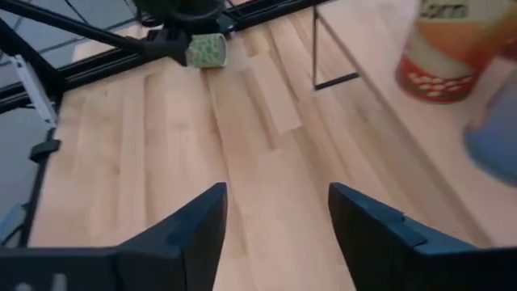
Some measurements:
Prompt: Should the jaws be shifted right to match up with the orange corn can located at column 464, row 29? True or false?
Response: True

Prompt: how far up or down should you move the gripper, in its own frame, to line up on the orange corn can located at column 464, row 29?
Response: Up 6.9 cm

